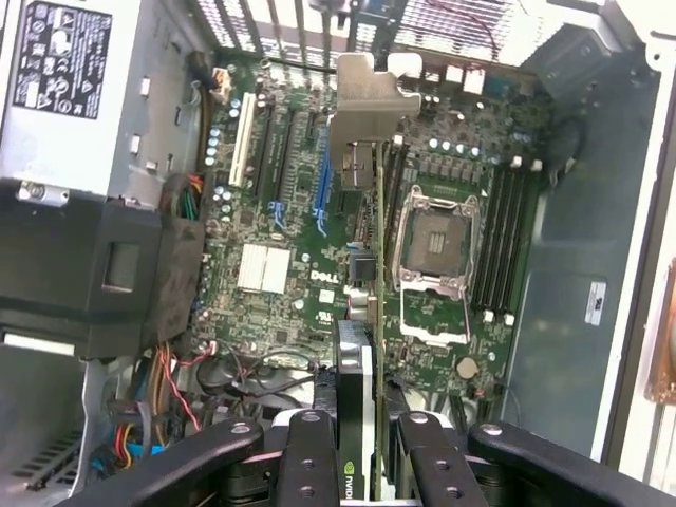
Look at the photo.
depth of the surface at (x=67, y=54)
24.5 centimetres
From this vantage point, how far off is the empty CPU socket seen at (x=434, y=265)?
39.9 centimetres
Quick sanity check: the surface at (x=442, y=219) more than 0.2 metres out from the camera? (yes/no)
yes
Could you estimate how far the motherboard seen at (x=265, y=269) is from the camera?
39.0 centimetres
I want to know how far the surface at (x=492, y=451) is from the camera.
9.2 centimetres
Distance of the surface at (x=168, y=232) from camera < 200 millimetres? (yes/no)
no
